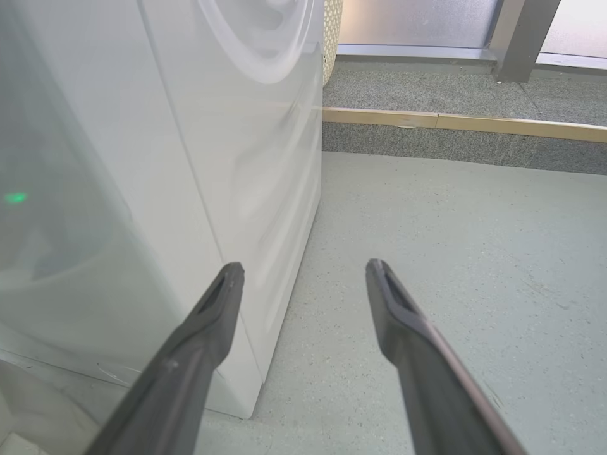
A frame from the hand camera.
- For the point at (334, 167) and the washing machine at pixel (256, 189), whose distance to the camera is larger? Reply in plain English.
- Between the point at (334, 167) and the washing machine at pixel (256, 189), the greater distance from the camera belongs to the point at (334, 167).
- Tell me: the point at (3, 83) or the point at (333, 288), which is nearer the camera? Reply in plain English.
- In the comparison between the point at (3, 83) and the point at (333, 288), the closer to the camera is the point at (3, 83).
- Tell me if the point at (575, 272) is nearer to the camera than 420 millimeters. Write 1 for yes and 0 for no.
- 0
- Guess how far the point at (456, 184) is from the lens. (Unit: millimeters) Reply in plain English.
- The point at (456, 184) sits 751 millimeters from the camera.
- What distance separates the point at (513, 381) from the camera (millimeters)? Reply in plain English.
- The point at (513, 381) sits 428 millimeters from the camera.
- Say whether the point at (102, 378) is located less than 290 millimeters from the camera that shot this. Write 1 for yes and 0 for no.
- 0
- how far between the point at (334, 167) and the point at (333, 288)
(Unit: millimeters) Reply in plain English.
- The 3D distance between the point at (334, 167) and the point at (333, 288) comes to 373 millimeters.
